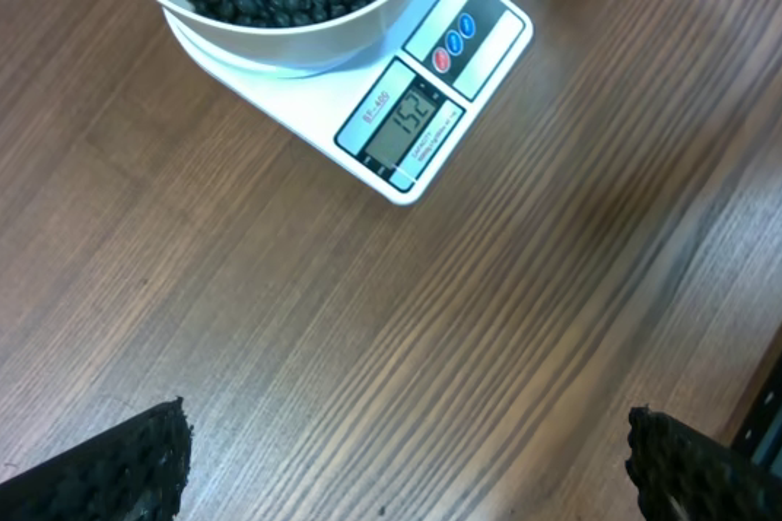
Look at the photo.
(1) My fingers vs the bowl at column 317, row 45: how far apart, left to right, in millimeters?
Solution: It comes to 46 millimeters left.
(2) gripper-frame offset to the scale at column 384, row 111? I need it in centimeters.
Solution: The gripper should go 2.2 centimeters left, 2.9 centimeters up and 22.6 centimeters forward.
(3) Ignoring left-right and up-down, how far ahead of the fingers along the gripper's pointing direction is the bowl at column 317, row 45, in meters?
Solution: Roughly 0.163 meters.
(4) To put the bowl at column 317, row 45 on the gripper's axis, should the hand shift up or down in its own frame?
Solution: For pointing at the bowl at column 317, row 45, the required vertical shift in the end effector's frame is up.
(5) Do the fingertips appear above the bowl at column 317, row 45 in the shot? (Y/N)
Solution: N.
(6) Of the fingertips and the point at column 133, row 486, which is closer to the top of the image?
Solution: The fingertips are nearer the top of the image than the point at column 133, row 486.
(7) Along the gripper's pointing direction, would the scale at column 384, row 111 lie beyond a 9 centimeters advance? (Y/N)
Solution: Y
